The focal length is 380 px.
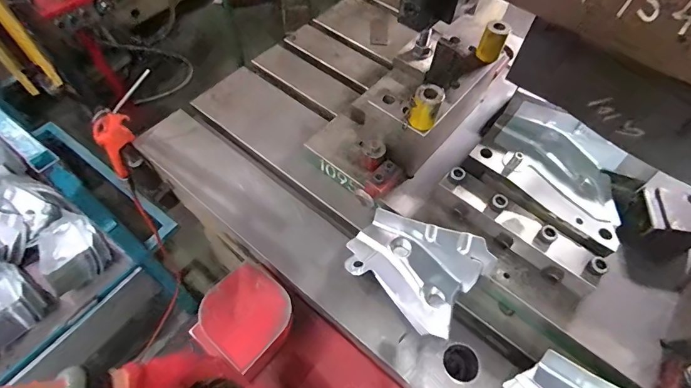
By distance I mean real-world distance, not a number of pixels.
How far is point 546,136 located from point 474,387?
0.40 m

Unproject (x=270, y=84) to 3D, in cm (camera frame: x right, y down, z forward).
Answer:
(-14.9, -21.8, 74.8)

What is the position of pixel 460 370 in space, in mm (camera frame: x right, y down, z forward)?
(173, 266, 567)

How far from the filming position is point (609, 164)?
60.5 cm

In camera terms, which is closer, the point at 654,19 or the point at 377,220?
the point at 654,19

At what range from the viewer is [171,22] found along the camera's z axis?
6.342ft

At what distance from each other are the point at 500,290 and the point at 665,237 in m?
0.25

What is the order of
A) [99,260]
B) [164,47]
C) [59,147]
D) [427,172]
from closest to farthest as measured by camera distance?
[427,172], [99,260], [59,147], [164,47]

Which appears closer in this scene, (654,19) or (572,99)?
(654,19)

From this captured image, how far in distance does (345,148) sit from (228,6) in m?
1.77

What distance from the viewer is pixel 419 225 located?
0.58 meters

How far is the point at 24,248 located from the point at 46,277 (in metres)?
0.12

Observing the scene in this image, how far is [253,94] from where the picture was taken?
0.75 m

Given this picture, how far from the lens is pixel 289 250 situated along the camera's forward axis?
0.63m

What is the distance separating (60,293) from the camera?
830mm

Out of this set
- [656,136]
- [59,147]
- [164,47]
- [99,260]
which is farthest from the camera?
[164,47]

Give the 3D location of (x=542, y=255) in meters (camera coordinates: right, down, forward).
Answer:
(0.284, 0.089, 0.541)

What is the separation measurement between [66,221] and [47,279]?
0.14m

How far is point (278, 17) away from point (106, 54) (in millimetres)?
994

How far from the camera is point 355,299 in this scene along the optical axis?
0.58 m

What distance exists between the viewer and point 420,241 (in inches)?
22.84

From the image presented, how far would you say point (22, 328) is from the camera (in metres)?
0.80

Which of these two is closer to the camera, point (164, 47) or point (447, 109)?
point (447, 109)
